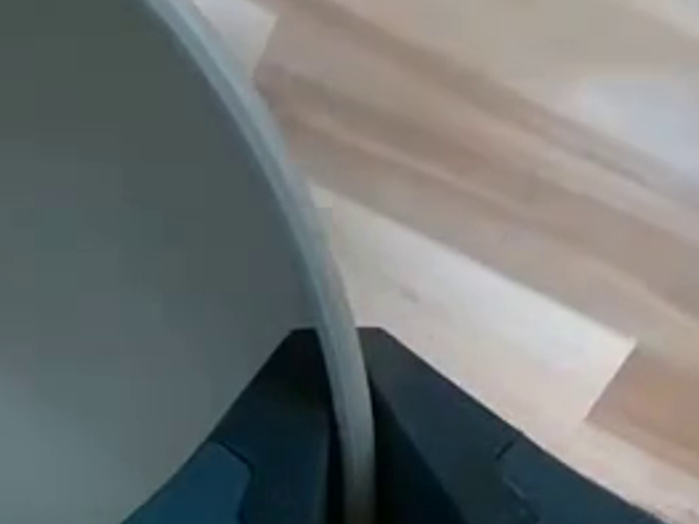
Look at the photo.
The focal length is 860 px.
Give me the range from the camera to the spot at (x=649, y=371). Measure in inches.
The depth is 11.0 inches.
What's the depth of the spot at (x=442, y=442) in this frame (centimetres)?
Looks like 7.6 centimetres.
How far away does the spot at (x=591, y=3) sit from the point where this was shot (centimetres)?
It's 24.3 centimetres away.
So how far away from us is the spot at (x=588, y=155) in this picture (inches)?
Depth: 10.1 inches.
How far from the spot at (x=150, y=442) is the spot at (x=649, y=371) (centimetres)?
It comes to 19.9 centimetres.
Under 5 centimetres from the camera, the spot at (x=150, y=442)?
no
